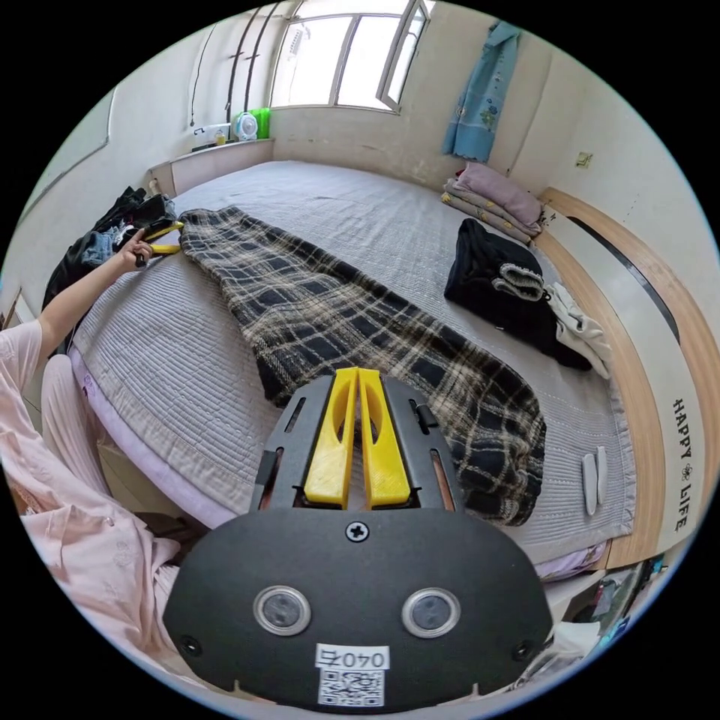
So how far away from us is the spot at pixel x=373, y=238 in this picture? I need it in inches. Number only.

20.4

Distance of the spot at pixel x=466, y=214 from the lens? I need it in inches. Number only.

37.9

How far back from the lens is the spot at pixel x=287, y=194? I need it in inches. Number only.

26.5

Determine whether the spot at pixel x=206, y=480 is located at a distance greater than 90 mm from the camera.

yes

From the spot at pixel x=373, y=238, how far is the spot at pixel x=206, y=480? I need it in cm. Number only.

63.2

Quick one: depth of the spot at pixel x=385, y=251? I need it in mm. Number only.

491

